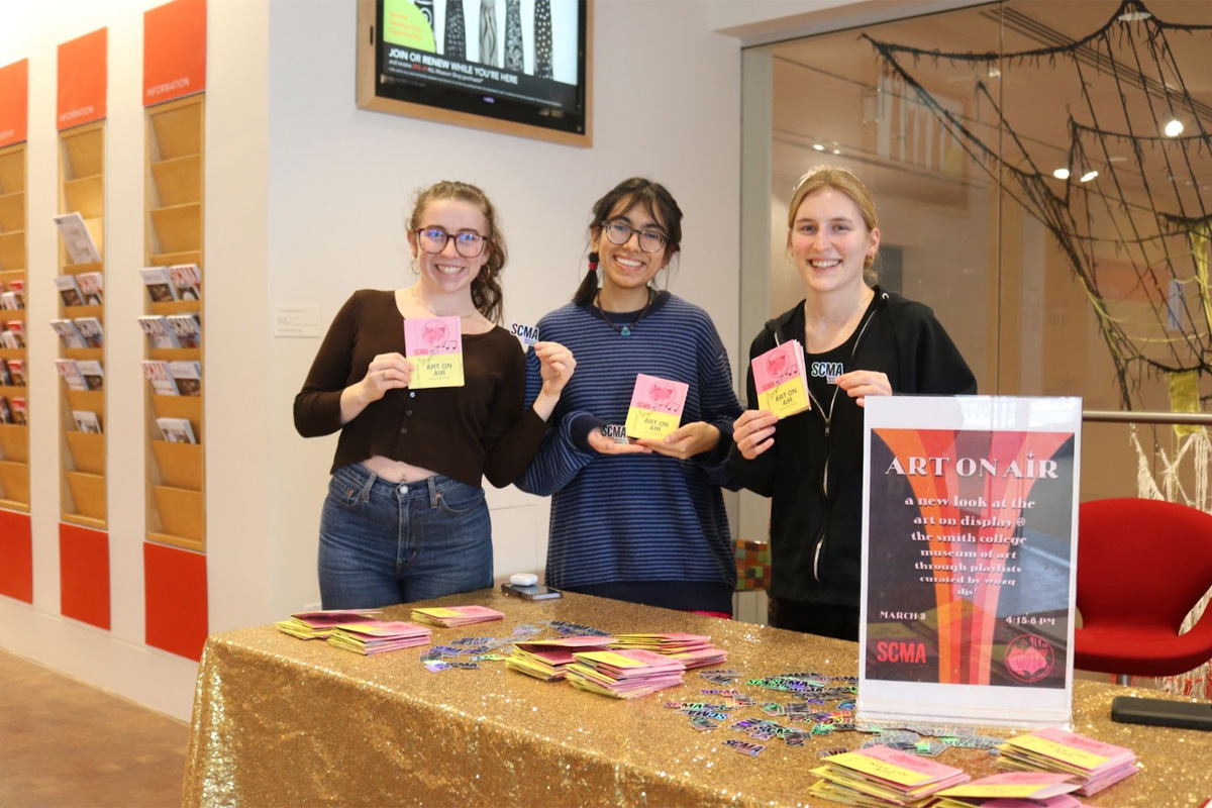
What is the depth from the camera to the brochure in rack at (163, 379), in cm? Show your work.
Edges: (152, 359), (166, 395)
Real size parallel to the image plane ≈ 14.2 cm
Apparent size = √((166 − 152)² + (395 − 359)²) = 39 px
Focal length ≈ 1130 px
Distance from the camera = focal length × real size / apparent size = 1130 × 14.2 / 39 = 411.4 cm
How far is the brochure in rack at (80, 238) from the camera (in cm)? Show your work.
Edges: (67, 213), (88, 263)
Real size parallel to the image plane ≈ 22.0 cm
Apparent size = √((88 − 67)² + (263 − 213)²) = 54 px
Distance from the camera = focal length × real size / apparent size = 1130 × 22.0 / 54 = 460.4 cm
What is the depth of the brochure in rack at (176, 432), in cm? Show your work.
Edges: (155, 420), (197, 443)
Real size parallel to the image plane ≈ 17.4 cm
Apparent size = √((197 − 155)² + (443 − 420)²) = 48 px
Distance from the camera = focal length × real size / apparent size = 1130 × 17.4 / 48 = 409.6 cm
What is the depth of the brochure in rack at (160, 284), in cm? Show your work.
Edges: (153, 266), (164, 302)
Real size parallel to the image plane ≈ 13.6 cm
Apparent size = √((164 − 153)² + (302 − 266)²) = 38 px
Distance from the camera = focal length × real size / apparent size = 1130 × 13.6 / 38 = 404.4 cm
